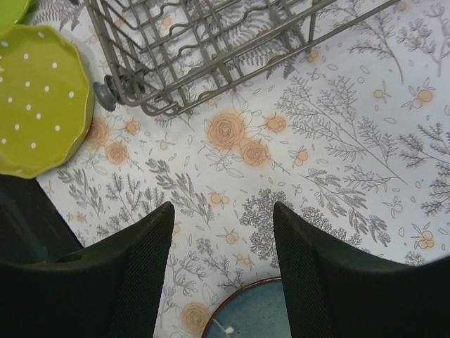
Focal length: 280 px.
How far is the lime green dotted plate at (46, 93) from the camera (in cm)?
35.0
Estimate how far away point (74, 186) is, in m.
0.357
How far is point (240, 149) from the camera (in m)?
0.309
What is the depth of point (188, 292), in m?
0.321
